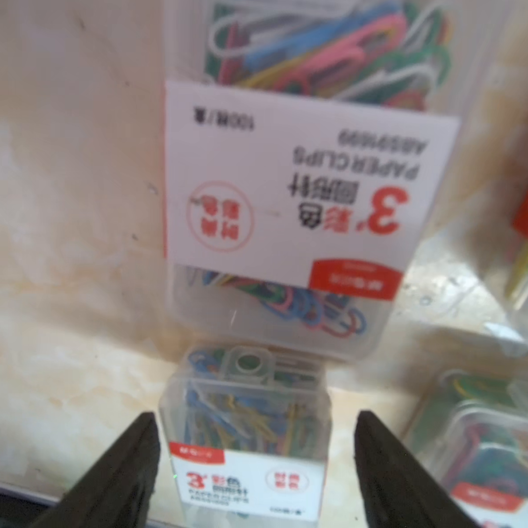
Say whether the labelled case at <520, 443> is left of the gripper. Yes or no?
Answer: no
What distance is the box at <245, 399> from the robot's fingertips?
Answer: 1.1 cm
